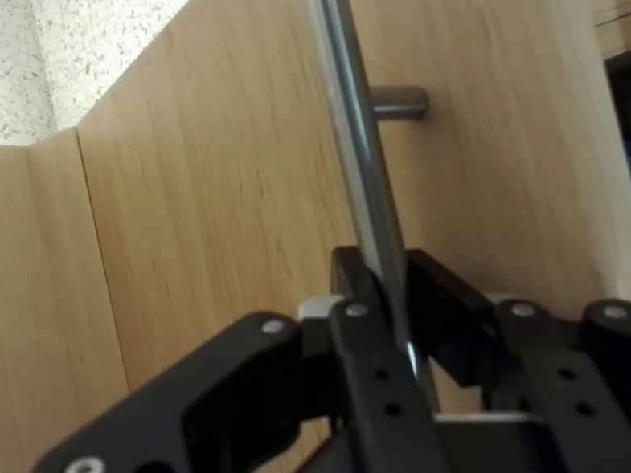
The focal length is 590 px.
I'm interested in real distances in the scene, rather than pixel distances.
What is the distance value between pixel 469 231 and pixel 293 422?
0.256 feet

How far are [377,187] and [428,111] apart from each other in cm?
3.9

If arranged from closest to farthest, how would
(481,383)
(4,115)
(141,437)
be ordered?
1. (141,437)
2. (481,383)
3. (4,115)

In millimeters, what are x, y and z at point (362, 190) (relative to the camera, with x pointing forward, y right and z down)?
(153, 12, -12)

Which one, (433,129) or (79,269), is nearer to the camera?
(433,129)

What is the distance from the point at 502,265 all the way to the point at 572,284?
0.020 m

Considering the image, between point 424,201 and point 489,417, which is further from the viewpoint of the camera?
point 424,201

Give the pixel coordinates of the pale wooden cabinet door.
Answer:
(254,186)

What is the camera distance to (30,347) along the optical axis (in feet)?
1.389

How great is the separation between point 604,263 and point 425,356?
47mm

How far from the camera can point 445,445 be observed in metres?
0.084

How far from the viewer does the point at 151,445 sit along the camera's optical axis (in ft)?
0.285

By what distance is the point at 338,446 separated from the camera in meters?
0.091

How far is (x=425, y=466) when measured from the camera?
0.076 meters

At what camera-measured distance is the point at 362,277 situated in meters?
0.148

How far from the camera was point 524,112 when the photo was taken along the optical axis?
0.499 ft

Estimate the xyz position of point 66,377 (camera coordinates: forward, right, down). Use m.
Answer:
(0.444, -0.191, 0.108)

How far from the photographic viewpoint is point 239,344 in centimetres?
11.3
